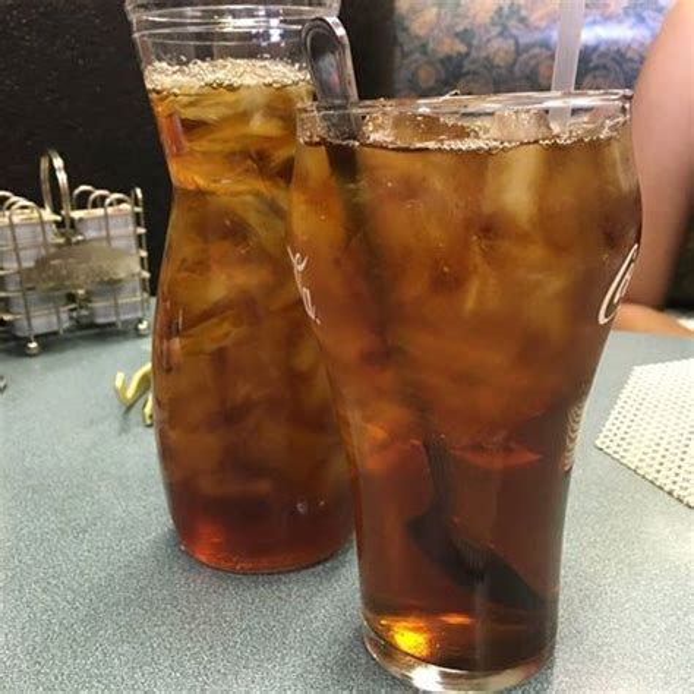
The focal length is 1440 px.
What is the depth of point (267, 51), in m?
0.45
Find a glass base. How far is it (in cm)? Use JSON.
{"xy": [259, 562], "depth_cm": 47.6}
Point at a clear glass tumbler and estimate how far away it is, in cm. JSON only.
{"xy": [461, 352], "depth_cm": 38.0}
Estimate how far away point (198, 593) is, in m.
0.46
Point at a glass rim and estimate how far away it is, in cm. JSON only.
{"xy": [473, 104], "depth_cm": 36.5}
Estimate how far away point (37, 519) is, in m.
0.52
